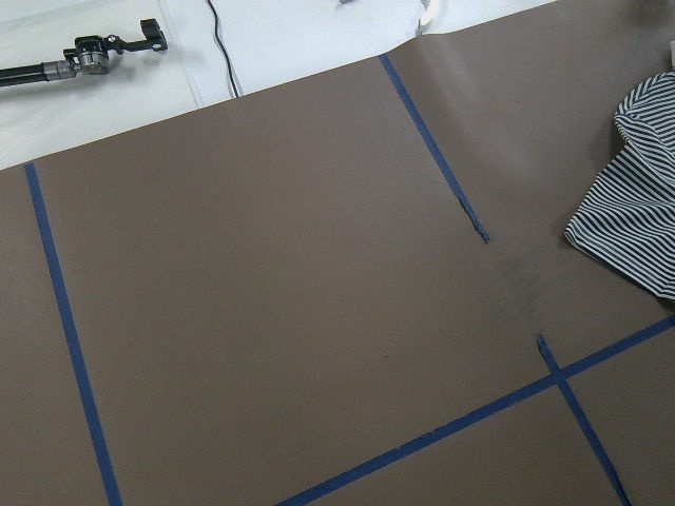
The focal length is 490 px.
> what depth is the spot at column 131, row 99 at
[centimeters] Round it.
64 centimeters
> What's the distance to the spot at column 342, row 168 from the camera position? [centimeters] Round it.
52 centimeters
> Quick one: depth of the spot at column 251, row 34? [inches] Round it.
27 inches
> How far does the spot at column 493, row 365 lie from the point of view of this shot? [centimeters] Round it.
46 centimeters
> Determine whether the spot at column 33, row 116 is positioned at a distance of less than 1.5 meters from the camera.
yes
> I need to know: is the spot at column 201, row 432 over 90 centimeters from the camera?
no
